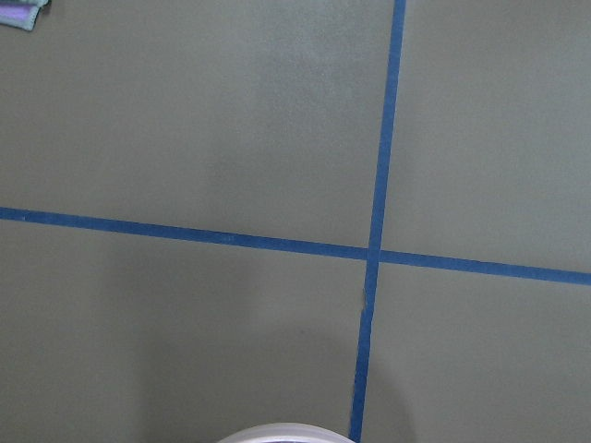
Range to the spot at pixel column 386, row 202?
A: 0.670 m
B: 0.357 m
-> B
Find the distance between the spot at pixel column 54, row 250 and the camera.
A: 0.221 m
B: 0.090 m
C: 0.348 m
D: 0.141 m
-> C
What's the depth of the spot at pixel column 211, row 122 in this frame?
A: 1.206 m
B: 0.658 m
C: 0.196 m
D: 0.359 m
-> D
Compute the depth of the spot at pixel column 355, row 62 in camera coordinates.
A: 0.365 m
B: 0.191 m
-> A
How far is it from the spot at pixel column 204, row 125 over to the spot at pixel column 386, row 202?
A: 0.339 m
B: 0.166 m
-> B
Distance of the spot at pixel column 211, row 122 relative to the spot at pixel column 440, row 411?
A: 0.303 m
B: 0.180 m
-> A
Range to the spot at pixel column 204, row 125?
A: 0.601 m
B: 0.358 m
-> B
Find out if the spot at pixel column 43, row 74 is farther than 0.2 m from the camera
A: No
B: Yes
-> B
